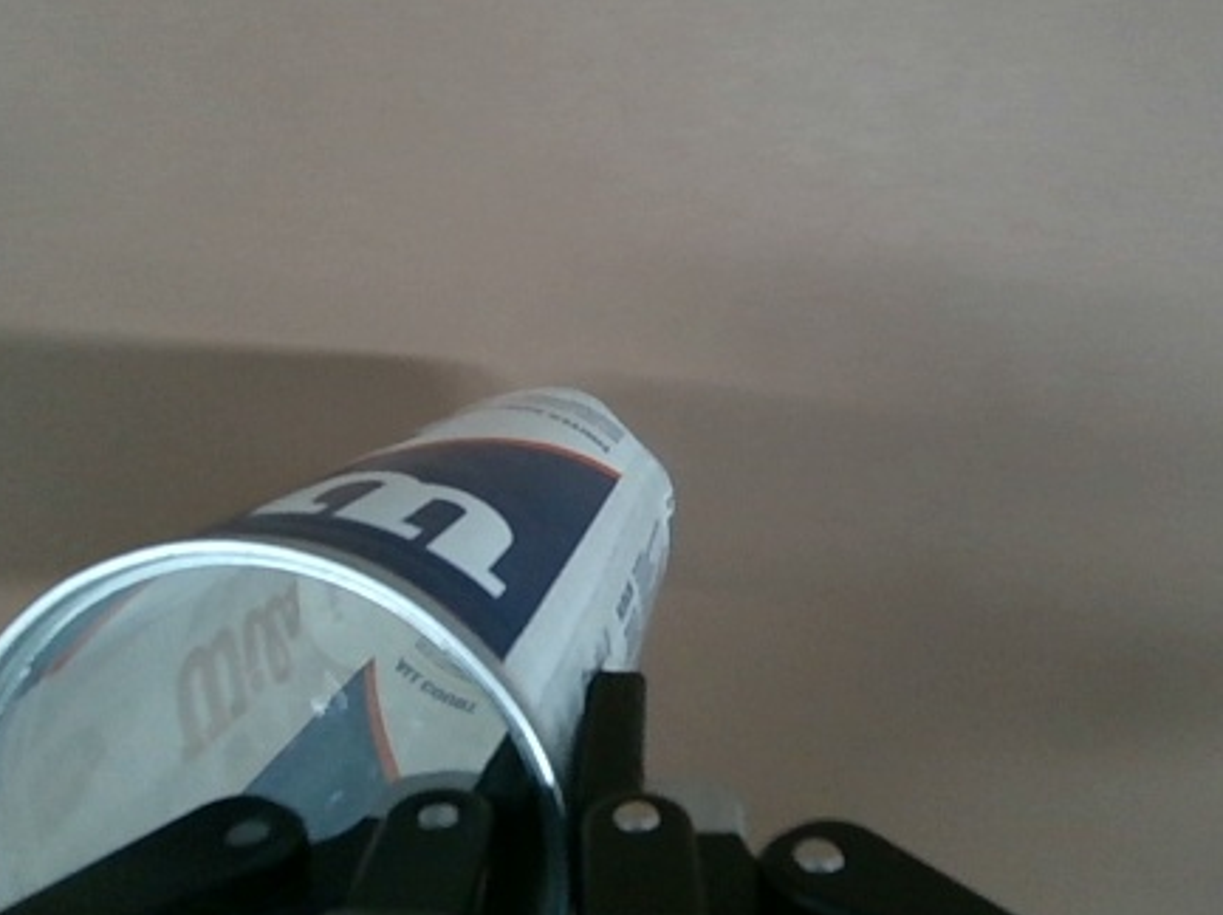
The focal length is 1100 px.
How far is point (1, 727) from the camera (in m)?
0.141
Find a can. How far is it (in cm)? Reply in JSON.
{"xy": [337, 650], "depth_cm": 18.8}
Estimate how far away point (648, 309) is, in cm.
38.1
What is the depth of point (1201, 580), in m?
0.476
